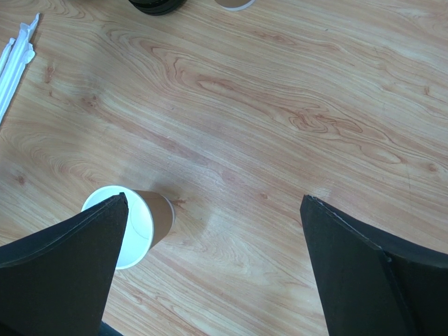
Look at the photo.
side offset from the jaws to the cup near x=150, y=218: 6.4cm to the left
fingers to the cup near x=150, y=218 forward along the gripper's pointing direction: 7.2cm
